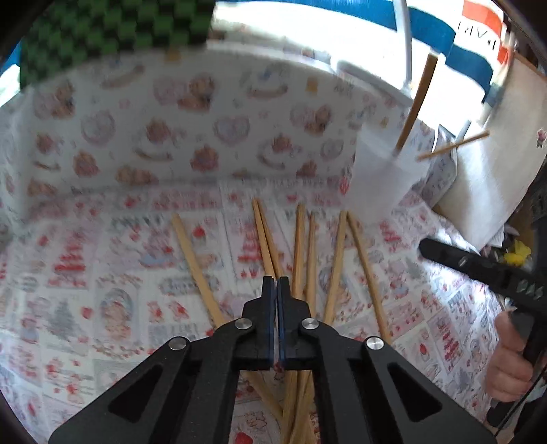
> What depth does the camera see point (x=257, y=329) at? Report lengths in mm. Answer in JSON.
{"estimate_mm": 78}
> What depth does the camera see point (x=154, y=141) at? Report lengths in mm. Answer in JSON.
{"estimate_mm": 164}
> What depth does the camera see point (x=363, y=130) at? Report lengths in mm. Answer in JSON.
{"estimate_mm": 201}
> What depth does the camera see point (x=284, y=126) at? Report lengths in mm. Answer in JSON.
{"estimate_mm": 203}
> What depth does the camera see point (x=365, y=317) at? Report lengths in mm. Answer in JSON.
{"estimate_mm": 156}
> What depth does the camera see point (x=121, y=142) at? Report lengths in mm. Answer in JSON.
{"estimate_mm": 147}
